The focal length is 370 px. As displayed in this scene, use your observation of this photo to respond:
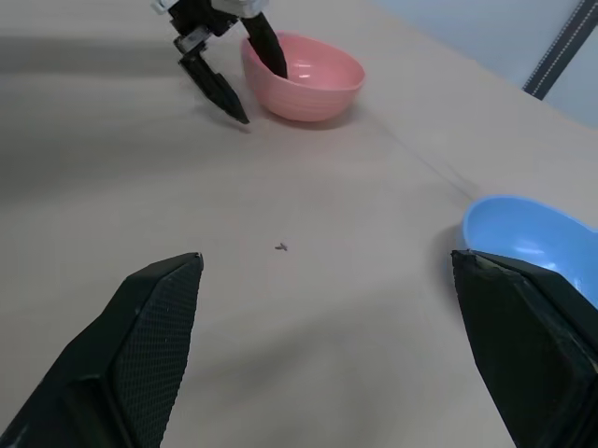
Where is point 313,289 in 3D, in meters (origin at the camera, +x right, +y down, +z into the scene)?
(0.013, 0.044, 0.247)

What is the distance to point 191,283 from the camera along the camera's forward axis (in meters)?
0.094

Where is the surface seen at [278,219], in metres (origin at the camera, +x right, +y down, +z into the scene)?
(-0.012, -0.003, 0.286)

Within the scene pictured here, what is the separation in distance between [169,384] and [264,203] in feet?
0.736

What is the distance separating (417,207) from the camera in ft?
1.112

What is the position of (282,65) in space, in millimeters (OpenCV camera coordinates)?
(-11, -155, 360)

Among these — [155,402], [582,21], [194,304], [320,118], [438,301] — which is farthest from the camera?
[582,21]

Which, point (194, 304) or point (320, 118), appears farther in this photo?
point (320, 118)

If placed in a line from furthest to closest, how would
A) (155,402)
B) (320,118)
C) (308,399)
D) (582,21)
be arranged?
(582,21) → (320,118) → (308,399) → (155,402)

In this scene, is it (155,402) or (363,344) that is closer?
(155,402)

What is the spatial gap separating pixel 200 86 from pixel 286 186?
0.124 metres

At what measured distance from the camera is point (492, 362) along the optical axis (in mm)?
77

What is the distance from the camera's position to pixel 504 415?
0.244 ft

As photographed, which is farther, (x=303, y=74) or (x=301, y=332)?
(x=303, y=74)

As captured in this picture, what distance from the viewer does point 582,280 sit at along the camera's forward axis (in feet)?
0.908

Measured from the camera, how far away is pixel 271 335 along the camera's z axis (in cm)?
21.7

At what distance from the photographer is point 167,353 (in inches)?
2.98

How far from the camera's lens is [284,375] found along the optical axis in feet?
0.661

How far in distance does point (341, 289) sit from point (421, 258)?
0.268 ft

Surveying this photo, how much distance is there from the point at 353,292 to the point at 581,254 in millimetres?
181

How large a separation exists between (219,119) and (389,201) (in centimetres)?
18.0

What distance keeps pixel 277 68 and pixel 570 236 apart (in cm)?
29.0

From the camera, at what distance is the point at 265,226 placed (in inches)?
10.95
